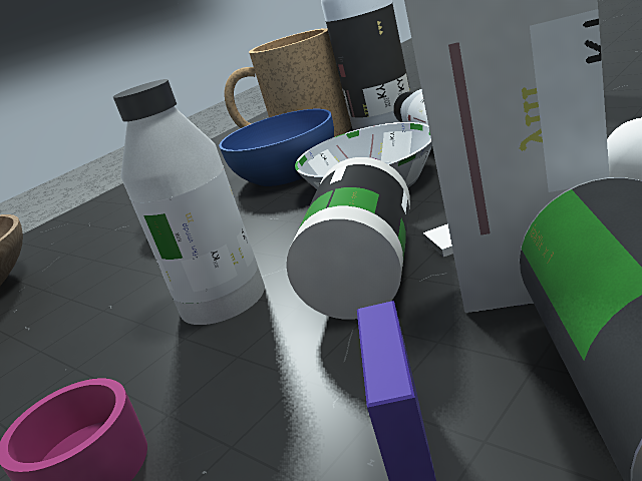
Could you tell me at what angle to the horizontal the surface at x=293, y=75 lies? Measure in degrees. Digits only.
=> 90
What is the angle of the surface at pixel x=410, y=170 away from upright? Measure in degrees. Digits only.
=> 32
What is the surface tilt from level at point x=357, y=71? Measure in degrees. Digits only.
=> 90
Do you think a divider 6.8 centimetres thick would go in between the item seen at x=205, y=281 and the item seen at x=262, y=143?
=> yes
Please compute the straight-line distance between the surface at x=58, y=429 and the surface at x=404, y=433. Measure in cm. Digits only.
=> 16.9
